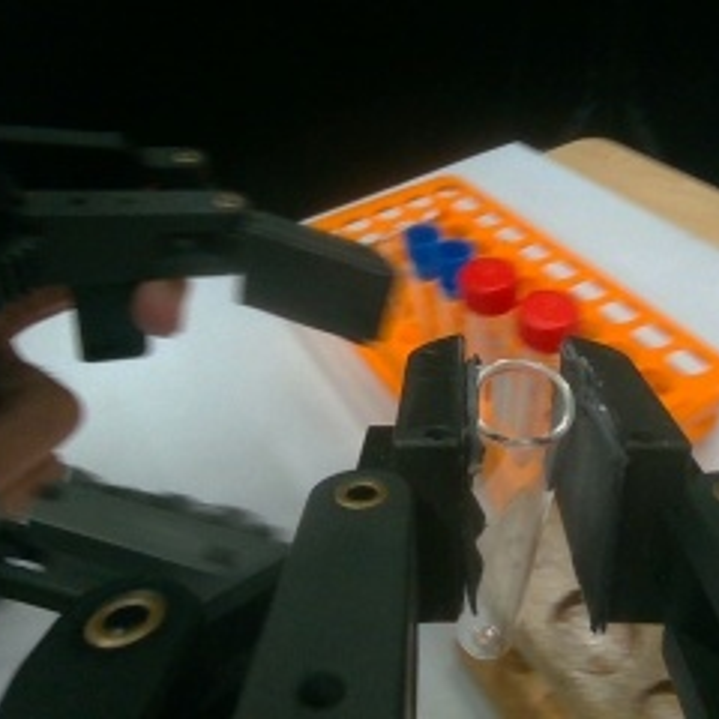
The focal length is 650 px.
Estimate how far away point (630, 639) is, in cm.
16.5
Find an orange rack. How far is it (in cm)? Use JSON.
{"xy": [690, 372], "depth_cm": 29.1}
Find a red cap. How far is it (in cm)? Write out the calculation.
Location: (549, 307)
Edge pixels: (548, 292), (548, 352)
Size in pixels = 352 − 292 = 60 px
Physical size ≈ 2.0 cm
Depth = focal length × physical size ÷ size in pixels = 650 × 2.0 ÷ 60 = 21.7 cm
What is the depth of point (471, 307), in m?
0.220
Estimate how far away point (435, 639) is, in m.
0.254
